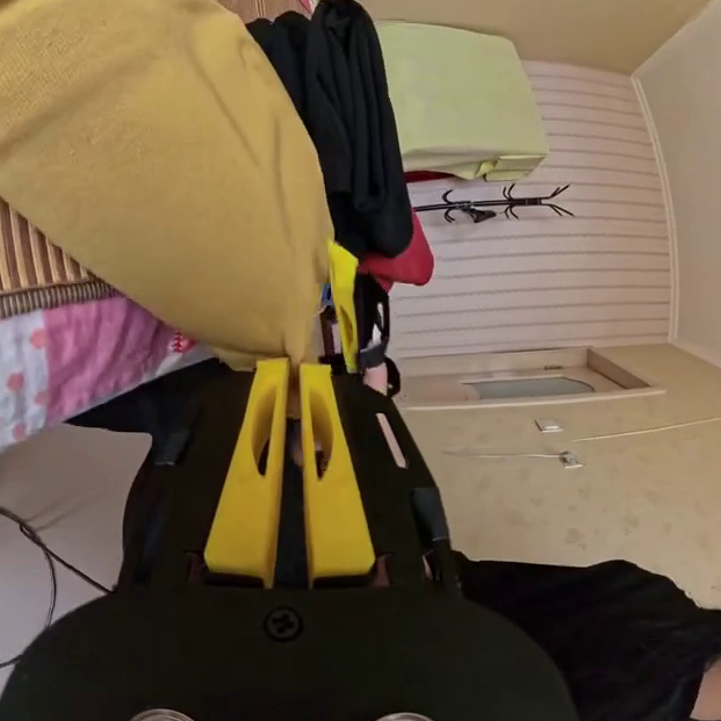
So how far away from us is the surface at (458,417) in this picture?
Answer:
Somewhere near 171.6 centimetres.
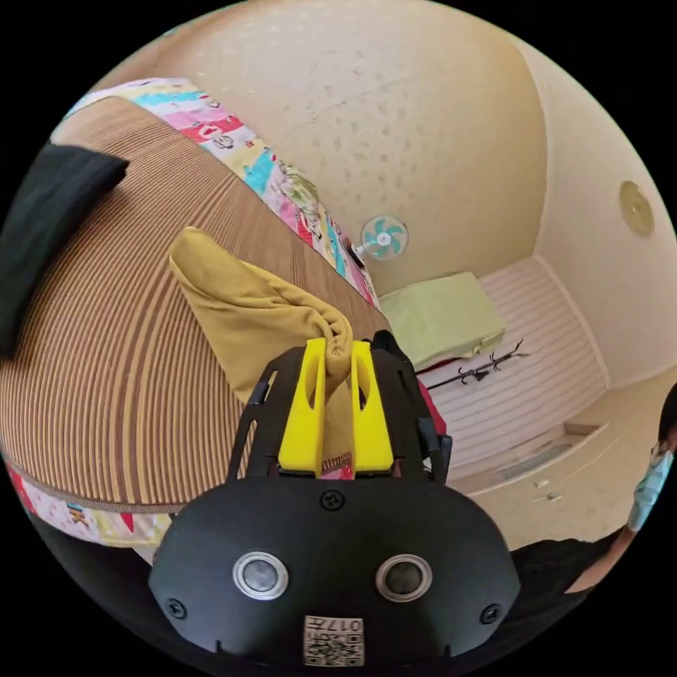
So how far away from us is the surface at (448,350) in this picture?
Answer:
Somewhere near 213.5 centimetres.
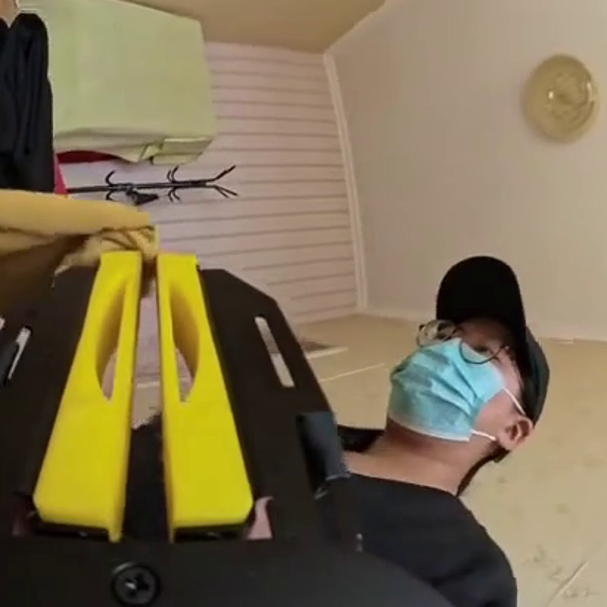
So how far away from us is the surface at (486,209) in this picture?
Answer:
Somewhere near 257.7 centimetres.
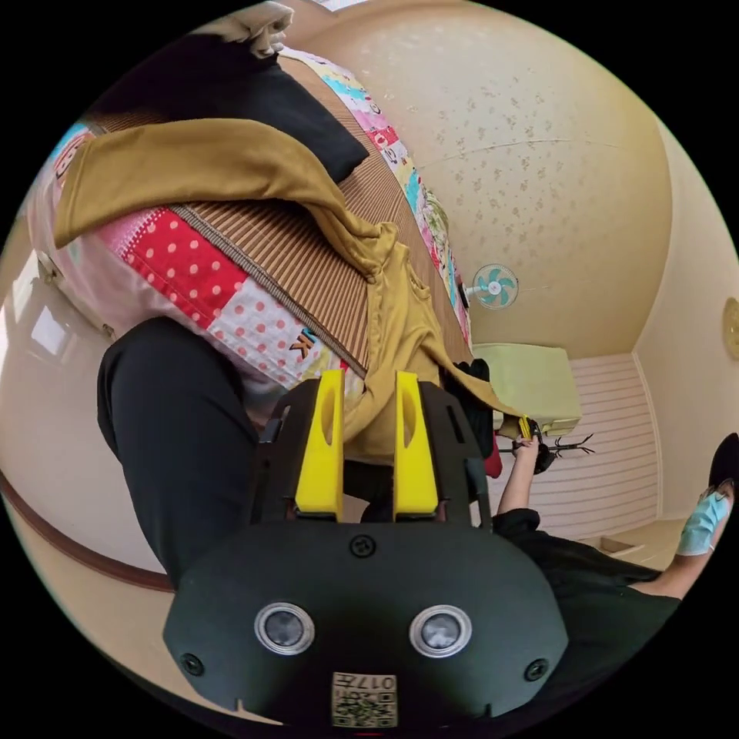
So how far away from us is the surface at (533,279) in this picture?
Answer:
Somewhere near 165.3 centimetres.
